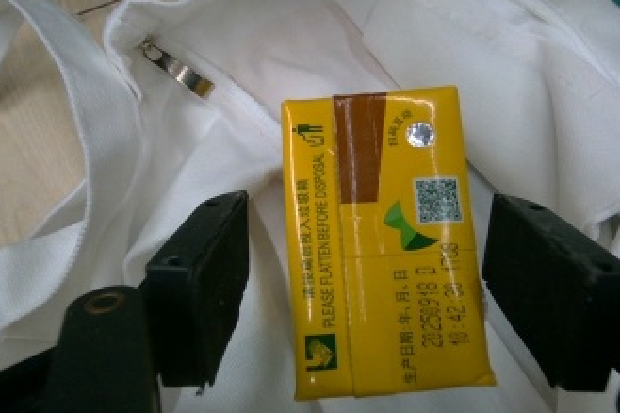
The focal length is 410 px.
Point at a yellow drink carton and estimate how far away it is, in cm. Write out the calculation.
Position in the image: (385, 246)
Edge pixels: (288, 251), (474, 235)
Span in the image = √((474 − 288)² + (251 − 235)²) = 187 px
Physical span ≈ 3.9 cm
Depth = focal length × physical span ÷ span in the image = 410 × 3.9 ÷ 187 = 8.6 cm
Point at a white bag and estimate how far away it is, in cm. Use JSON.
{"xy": [541, 104], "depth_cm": 17.4}
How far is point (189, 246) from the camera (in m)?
0.074
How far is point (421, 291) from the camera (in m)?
0.083
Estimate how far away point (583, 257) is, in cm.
6.8
